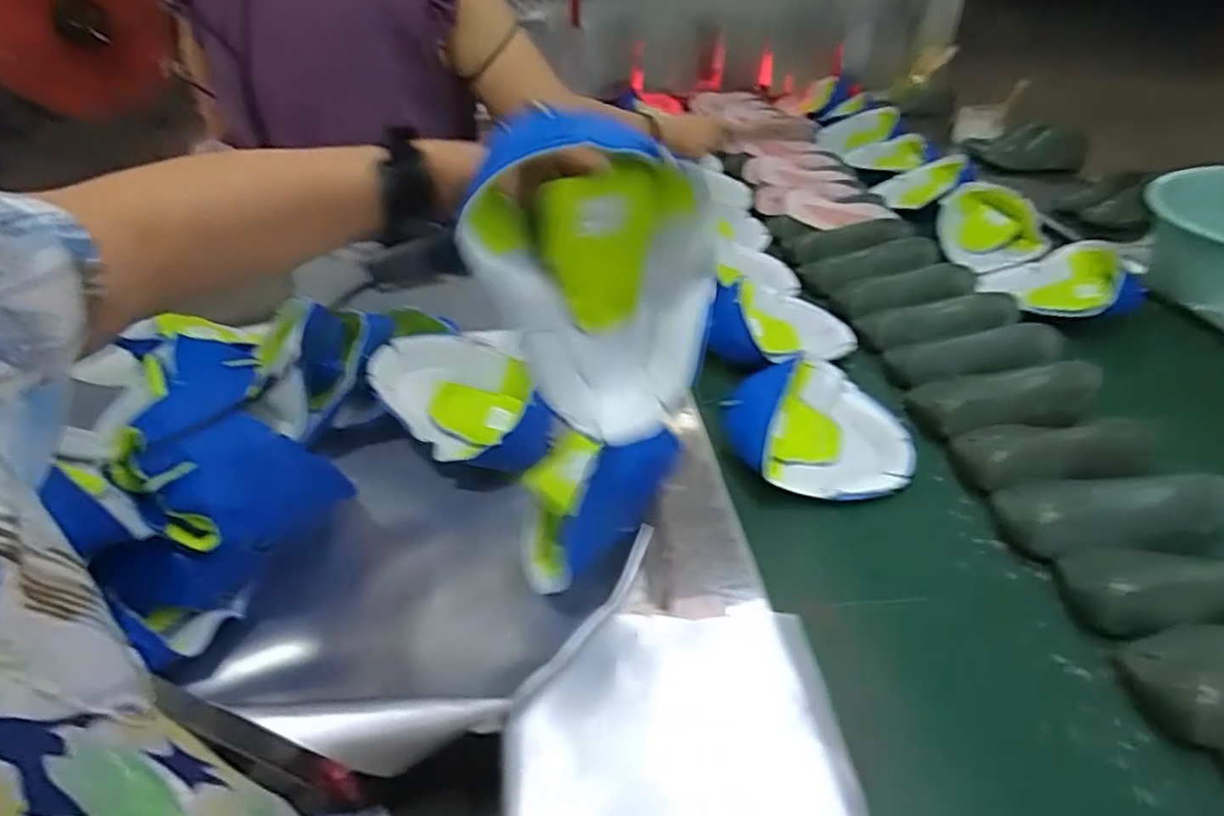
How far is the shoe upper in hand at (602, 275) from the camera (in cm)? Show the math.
Edge pixels: (585, 112), (587, 436)
True size ~ 21.1 cm
Size in pixels = sqrt((587 - 585)**2 + (436 - 112)**2) = 324 px
Focal length ~ 680 px
Depth = focal length * true size / size in pixels = 680 * 21.1 / 324 = 44.3 cm
